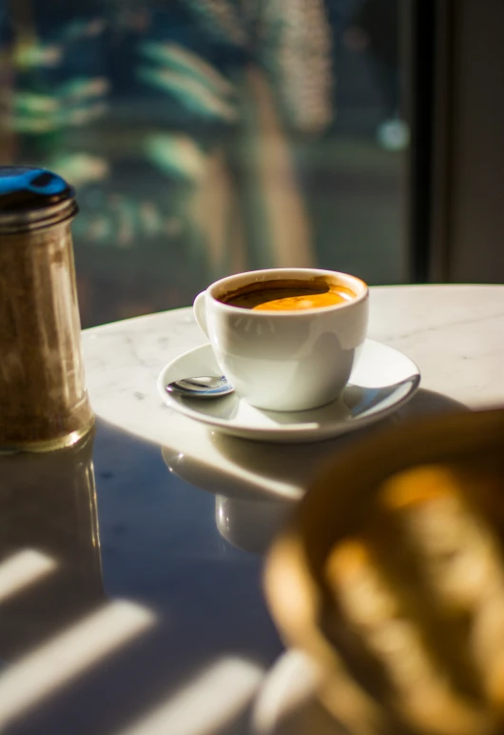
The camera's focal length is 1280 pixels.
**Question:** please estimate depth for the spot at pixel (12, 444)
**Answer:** approximately 69.4 cm

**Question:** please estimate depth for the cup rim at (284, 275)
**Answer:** approximately 78.0 cm

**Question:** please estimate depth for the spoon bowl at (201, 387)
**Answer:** approximately 74.1 cm

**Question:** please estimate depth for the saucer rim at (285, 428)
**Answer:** approximately 66.6 cm

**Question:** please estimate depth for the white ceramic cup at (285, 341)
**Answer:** approximately 69.2 cm

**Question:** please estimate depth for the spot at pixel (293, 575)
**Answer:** approximately 47.2 cm

